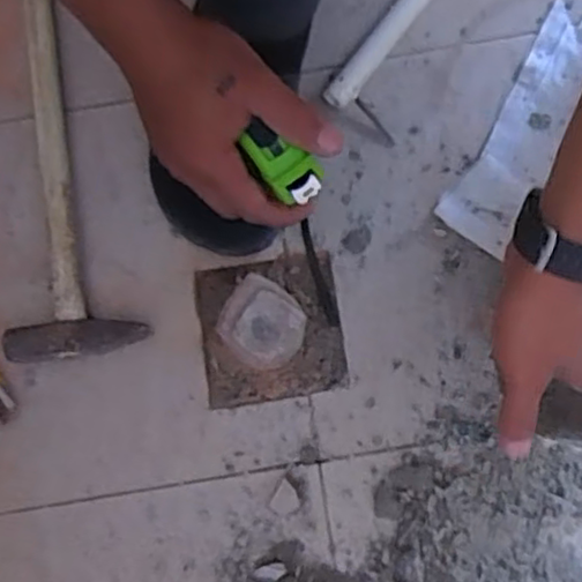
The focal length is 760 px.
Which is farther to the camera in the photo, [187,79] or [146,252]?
[146,252]

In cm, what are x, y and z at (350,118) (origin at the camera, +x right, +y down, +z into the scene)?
(4.6, -13.2, 58.7)

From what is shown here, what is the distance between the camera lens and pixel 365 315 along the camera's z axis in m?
0.56

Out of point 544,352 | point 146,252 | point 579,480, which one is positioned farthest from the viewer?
point 146,252

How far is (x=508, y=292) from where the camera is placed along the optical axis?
1.429 feet

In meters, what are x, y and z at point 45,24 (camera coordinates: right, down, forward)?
(-0.190, -0.207, 0.610)

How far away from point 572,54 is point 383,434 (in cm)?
32.7

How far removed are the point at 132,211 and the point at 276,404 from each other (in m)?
0.19

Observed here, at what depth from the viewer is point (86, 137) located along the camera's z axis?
606 millimetres

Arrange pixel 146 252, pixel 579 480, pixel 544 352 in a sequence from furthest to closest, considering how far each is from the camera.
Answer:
pixel 146 252, pixel 579 480, pixel 544 352

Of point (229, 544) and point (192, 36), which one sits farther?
point (229, 544)

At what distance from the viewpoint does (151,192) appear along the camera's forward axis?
1.969ft

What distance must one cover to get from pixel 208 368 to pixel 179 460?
68mm

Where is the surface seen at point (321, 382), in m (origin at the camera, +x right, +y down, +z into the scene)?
(0.023, 0.067, 0.551)

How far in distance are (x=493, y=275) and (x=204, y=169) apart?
0.22 metres

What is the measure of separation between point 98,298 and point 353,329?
19.0cm

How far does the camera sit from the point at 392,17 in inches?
23.42

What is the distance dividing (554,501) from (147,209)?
0.37 metres

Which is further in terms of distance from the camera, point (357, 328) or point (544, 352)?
point (357, 328)

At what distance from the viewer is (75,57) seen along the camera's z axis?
61.6cm

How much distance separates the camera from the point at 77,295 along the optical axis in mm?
559

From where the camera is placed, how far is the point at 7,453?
55.5 cm

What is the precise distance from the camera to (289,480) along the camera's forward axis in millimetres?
531
